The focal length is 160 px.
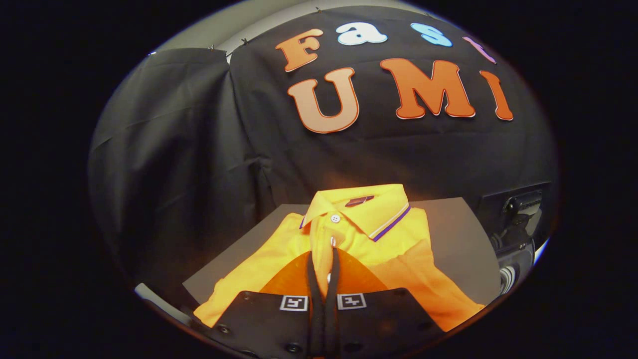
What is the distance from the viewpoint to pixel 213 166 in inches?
22.26

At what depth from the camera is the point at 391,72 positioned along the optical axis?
0.44m

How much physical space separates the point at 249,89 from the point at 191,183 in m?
0.61

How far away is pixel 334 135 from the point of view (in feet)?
2.15

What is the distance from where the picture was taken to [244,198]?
684 mm

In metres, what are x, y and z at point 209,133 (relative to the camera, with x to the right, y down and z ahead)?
(-0.502, -0.247, 0.541)

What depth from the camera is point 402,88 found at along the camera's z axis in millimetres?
460

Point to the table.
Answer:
(463, 239)

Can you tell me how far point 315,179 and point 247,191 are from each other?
339 mm

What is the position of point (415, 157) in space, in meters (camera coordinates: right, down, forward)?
(0.378, -0.115, 0.577)

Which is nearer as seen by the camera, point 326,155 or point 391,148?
point 391,148

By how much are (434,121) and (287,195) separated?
819 mm

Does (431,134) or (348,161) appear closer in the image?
(431,134)

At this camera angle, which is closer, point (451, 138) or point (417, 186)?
point (451, 138)

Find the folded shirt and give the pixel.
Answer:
(394,249)

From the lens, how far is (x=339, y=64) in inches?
19.34

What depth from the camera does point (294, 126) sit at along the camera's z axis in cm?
69.0

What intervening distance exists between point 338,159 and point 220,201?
1.851 ft

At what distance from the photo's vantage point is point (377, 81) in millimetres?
482
